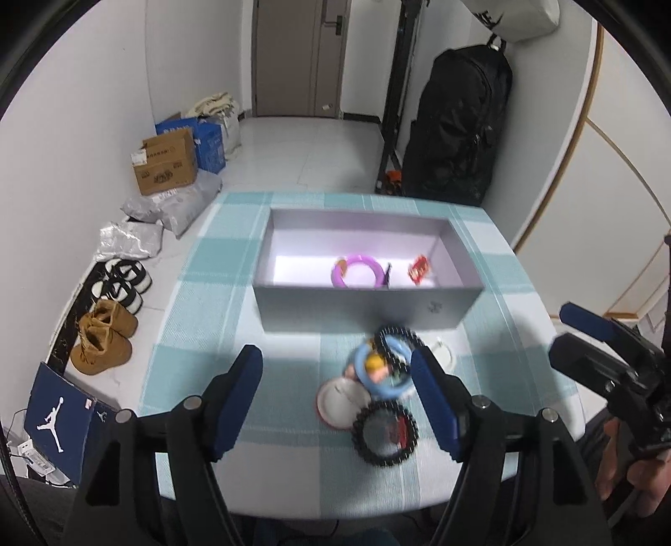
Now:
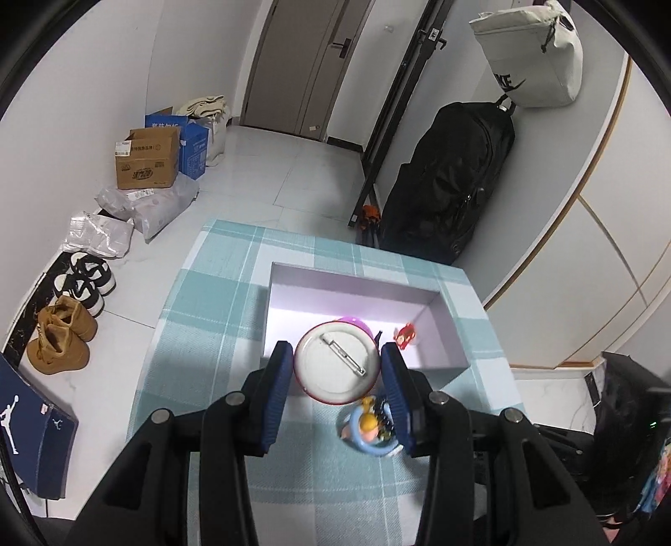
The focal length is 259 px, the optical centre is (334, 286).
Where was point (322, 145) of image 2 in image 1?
[339, 122]
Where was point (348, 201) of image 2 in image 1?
[373, 171]
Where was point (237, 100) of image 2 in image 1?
[245, 93]
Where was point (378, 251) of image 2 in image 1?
[390, 197]
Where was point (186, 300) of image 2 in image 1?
[200, 261]
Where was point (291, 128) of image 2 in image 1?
[305, 111]
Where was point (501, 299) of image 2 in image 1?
[531, 238]
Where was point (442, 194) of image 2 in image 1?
[450, 139]
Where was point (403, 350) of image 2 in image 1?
[418, 283]
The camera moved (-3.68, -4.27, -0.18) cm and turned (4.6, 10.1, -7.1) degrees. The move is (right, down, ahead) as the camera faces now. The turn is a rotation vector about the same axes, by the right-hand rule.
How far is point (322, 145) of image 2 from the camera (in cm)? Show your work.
In image 1: (339, 122)
Lens distortion: too large to triangulate
Estimated depth ~ 211.9 cm
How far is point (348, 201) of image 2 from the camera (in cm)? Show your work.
In image 1: (373, 171)
Lens distortion: too large to triangulate
Estimated depth ~ 144.5 cm
